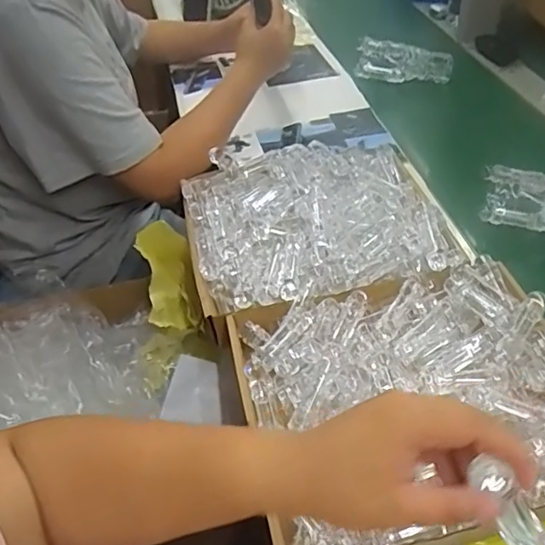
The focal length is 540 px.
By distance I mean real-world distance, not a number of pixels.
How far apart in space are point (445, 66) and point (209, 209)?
66.7 centimetres

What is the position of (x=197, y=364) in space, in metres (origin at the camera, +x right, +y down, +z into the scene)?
(-0.087, 0.112, 0.651)

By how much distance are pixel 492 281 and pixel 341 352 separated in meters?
0.20

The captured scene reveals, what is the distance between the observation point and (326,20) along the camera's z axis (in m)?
1.63

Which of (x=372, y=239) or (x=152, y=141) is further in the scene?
(x=152, y=141)

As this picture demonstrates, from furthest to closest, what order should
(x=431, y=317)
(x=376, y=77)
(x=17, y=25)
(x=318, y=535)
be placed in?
(x=376, y=77), (x=17, y=25), (x=431, y=317), (x=318, y=535)

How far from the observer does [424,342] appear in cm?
52.1

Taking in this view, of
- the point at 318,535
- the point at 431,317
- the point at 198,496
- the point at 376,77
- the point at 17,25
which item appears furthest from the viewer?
the point at 376,77

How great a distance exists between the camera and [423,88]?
3.611ft

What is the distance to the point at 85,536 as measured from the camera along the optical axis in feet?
1.14

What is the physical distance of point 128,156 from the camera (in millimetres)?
777

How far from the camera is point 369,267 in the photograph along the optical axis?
589mm

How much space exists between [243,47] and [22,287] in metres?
0.50

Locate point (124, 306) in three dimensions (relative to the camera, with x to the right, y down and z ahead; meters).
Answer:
(-0.220, 0.055, 0.843)

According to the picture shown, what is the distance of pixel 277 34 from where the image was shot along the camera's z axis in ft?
2.88

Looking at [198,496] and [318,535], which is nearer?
[198,496]

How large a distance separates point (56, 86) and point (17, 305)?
1.019 ft

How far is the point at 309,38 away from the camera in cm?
130.7

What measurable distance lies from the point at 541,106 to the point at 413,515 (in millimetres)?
989

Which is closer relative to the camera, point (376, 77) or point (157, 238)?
point (157, 238)

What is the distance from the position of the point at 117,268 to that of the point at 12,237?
0.538 feet

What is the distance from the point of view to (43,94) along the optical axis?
0.74 m

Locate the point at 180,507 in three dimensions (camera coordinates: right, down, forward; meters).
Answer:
(-0.054, 0.139, 0.315)
